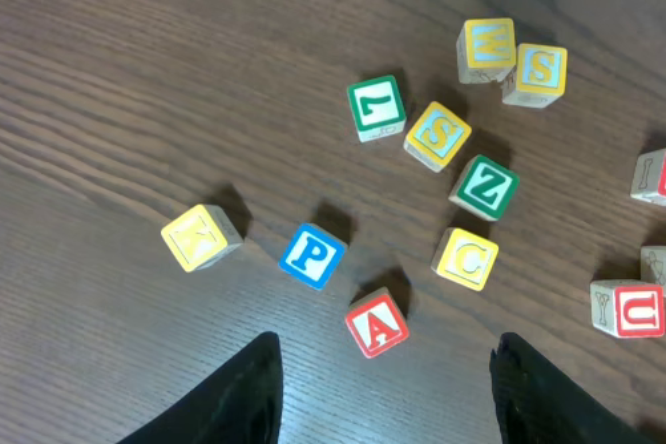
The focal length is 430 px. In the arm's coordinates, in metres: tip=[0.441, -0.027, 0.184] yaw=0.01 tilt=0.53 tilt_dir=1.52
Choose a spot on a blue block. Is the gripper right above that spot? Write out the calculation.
Blue block: at (315, 251)
Going straight down, the gripper lands at: (371, 278)
Error right in the image ~ -0.034 m
Error up in the image ~ 0.018 m
Image right, in the arm's axes = (cos(yaw), sin(yaw)) = (cos(0.01), sin(0.01)) = (1.000, 0.010)
Image up, in the arm's axes = (-sin(yaw), cos(yaw)) = (-0.010, 1.000)
Move = error right * image right + error up * image up = -0.034 * (1.000, 0.010) + 0.018 * (-0.010, 1.000) = (-0.034, 0.018) m
Goal = tip + move = (0.441, -0.027) + (-0.034, 0.018) = (0.407, -0.009) m
Distance to move = sqrt((-0.034)**2 + 0.018**2) = 0.038 m
Lined up (within 0.02 m)? 0.038 >= 0.02, so no
